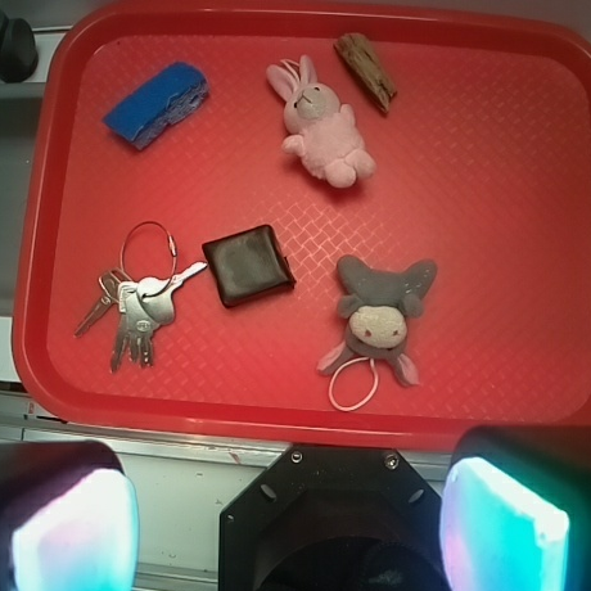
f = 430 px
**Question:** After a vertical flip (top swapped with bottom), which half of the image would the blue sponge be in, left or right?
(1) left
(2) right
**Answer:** (1)

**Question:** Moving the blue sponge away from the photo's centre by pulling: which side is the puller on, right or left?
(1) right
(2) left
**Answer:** (2)

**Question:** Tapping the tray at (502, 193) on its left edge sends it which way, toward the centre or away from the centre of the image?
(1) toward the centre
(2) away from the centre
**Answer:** (2)

